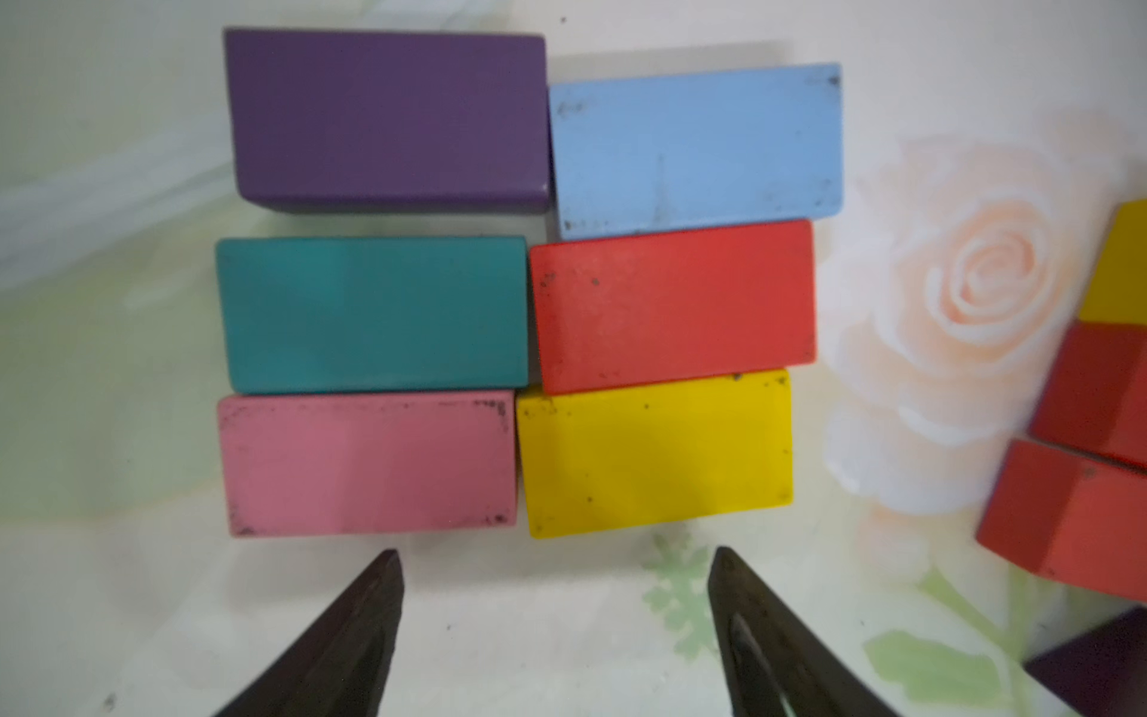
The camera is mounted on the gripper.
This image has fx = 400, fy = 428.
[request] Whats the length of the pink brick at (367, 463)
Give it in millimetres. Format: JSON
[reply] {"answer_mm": 59}
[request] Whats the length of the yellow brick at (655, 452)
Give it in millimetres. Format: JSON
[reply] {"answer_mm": 60}
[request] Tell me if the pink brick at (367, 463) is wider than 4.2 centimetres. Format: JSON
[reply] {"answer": false}
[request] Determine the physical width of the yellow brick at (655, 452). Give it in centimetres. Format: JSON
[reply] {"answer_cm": 2.9}
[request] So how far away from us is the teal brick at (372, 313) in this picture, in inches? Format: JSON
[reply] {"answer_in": 3.2}
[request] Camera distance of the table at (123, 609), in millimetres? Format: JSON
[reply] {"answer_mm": 98}
